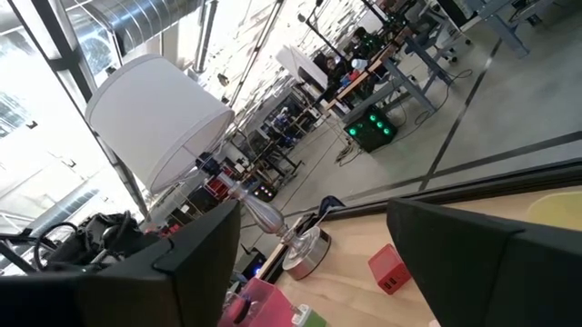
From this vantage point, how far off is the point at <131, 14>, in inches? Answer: 90.3 in
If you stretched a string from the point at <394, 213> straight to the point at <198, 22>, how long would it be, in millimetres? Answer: 4064 mm
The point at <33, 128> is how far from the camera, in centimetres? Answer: 309.6 cm
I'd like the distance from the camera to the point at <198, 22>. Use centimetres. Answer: 359.0 cm
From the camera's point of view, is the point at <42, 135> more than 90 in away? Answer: Yes
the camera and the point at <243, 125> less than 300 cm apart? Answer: No
